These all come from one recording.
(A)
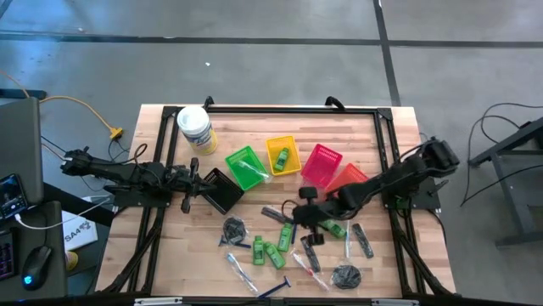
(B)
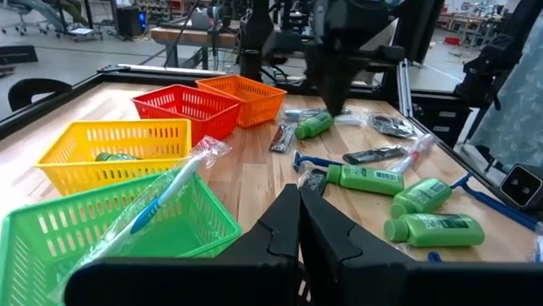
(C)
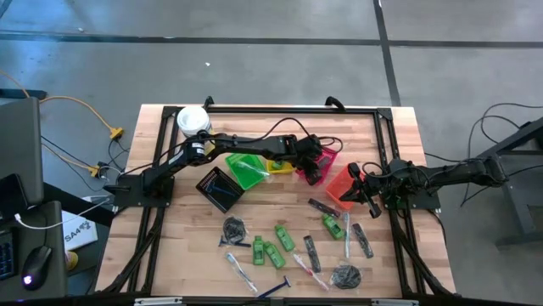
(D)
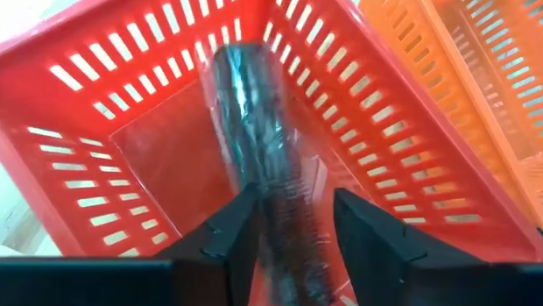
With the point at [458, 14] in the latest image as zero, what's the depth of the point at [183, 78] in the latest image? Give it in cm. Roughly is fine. -6 cm, approximately.
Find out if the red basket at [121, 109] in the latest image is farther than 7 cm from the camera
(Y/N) Y.
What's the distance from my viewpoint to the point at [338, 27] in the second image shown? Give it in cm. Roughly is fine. Somewhere near 33 cm.
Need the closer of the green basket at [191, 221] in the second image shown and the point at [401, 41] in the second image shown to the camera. The green basket at [191, 221] in the second image shown is closer.
